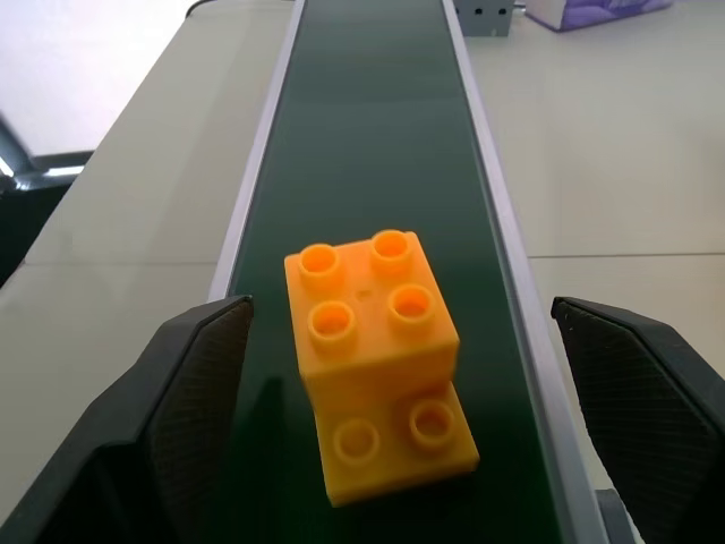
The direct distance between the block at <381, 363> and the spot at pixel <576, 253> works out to 178 mm.
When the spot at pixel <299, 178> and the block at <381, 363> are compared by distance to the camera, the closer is the block at <381, 363>.
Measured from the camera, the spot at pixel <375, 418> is 87 mm away.
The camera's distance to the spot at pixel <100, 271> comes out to 232 mm.
